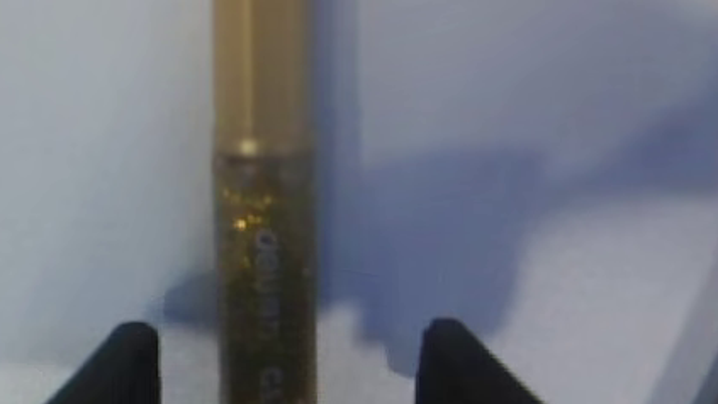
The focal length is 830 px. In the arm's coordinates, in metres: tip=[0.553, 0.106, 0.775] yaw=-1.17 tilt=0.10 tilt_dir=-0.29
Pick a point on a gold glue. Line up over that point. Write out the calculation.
Gold glue: pixel (262, 289)
Where the gripper would land: (289, 378)
Offset right in the picture ~ -0.004 m
Offset up in the picture ~ 0.015 m
Picture right, in the arm's axes = (cos(yaw), sin(yaw)) = (cos(-1.17), sin(-1.17)) = (0.390, -0.921)
Picture up, in the arm's axes = (-sin(yaw), cos(yaw)) = (0.921, 0.390)
Move = offset right * picture right + offset up * picture up = -0.004 * (0.390, -0.921) + 0.015 * (0.921, 0.390) = (0.012, 0.010) m
New position = tip + move = (0.553, 0.106) + (0.012, 0.010) = (0.565, 0.116) m
Distance to move = sqrt(0.012**2 + 0.010**2) = 0.016 m
Lined up before the move (within 0.02 m)? 0.016 < 0.02, so yes
